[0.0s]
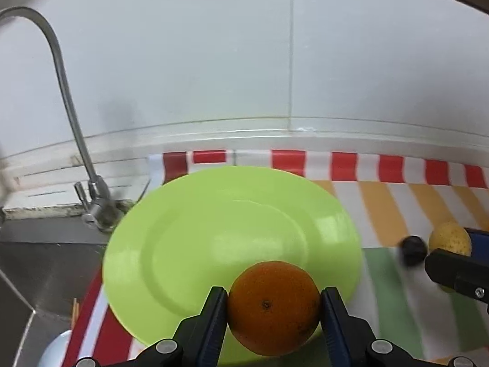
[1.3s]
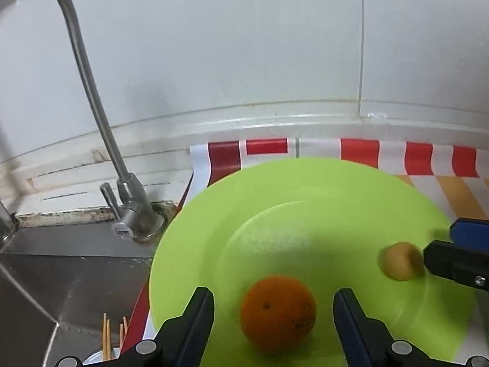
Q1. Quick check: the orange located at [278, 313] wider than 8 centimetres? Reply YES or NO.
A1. NO.

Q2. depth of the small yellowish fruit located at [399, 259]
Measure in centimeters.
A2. Around 16.6 centimetres.

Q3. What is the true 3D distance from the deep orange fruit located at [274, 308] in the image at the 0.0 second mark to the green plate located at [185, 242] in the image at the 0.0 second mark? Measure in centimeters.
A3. Around 16.4 centimetres.

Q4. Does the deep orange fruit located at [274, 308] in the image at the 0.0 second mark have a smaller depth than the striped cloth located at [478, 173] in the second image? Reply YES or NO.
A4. YES.

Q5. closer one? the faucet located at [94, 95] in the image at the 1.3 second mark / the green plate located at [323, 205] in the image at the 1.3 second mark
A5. The faucet.

